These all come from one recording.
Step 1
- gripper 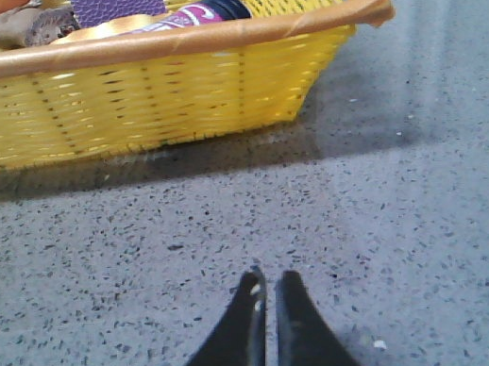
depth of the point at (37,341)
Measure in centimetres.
16.6 cm
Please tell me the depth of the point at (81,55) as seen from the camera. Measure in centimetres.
17.2 cm
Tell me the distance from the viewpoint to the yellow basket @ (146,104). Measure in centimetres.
20.5 cm
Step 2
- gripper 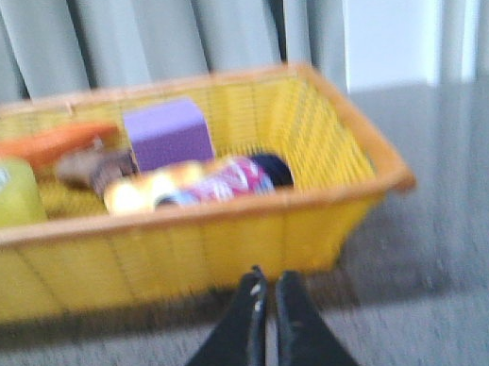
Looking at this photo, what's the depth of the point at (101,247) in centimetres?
21.7 cm
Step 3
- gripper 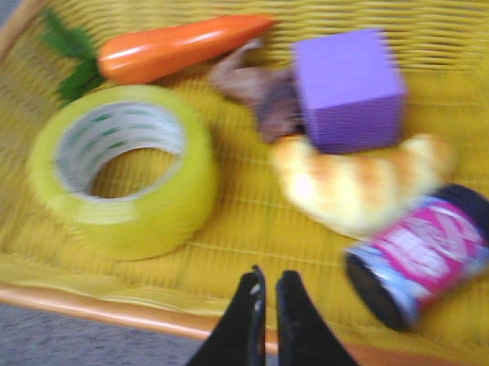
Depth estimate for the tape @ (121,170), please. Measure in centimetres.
35.2 cm
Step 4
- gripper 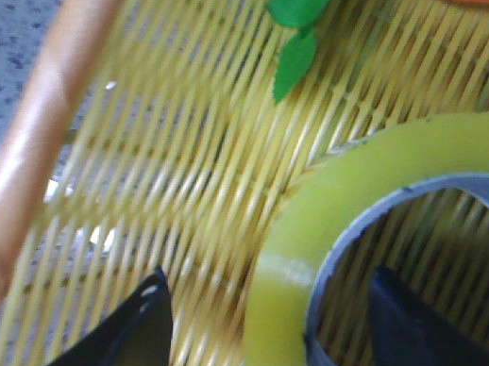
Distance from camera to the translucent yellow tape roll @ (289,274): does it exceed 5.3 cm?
yes
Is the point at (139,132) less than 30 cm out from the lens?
yes
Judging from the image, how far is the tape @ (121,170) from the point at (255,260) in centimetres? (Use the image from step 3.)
12.8 cm
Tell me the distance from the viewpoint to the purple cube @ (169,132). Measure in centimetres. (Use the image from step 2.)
35.3 cm
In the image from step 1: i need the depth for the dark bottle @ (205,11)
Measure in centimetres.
24.6 cm
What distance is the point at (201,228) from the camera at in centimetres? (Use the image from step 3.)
31.4 cm
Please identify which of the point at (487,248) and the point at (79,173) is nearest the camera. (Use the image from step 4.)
the point at (79,173)
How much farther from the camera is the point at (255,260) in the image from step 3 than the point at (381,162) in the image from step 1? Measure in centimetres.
7.2 cm
